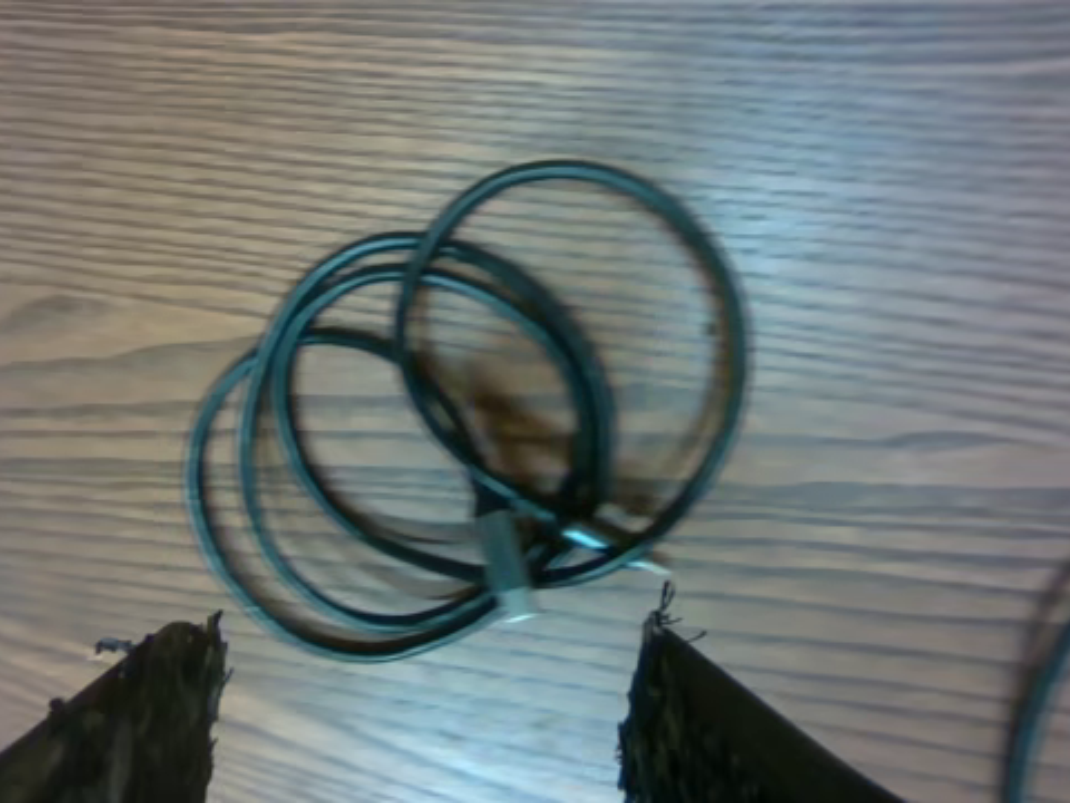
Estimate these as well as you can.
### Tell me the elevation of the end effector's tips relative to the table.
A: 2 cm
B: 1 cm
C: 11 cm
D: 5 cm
C: 11 cm

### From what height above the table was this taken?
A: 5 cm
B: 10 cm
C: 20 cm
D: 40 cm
C: 20 cm

